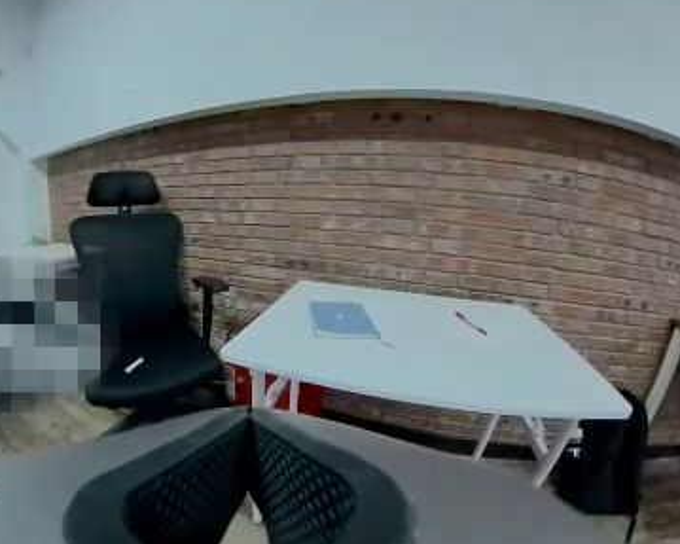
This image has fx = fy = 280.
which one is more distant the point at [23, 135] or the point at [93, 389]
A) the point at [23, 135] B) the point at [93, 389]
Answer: A)
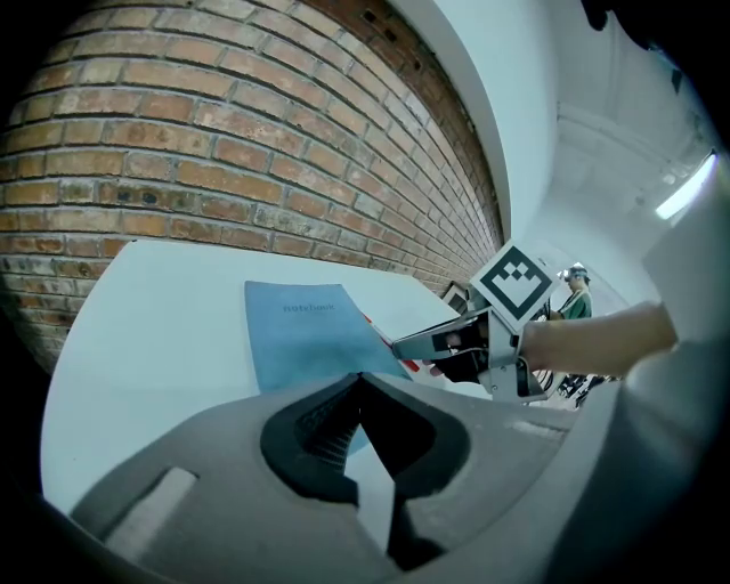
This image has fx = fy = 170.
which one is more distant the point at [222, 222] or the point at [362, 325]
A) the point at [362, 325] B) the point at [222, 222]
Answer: B)
